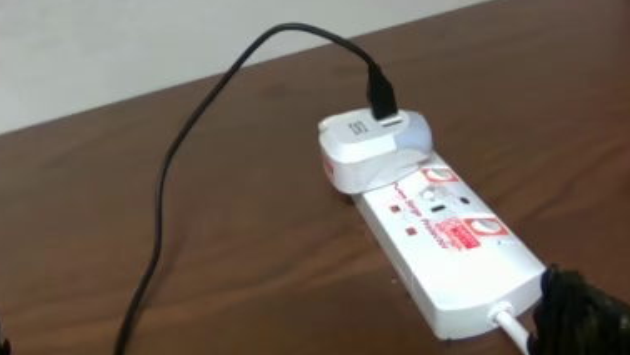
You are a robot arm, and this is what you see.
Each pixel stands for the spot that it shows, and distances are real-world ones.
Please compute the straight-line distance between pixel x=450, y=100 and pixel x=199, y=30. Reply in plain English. I get 280 millimetres.
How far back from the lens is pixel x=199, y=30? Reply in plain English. Somewhere near 579 millimetres.
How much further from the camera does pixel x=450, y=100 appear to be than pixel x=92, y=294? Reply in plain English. Around 131 millimetres, I think.
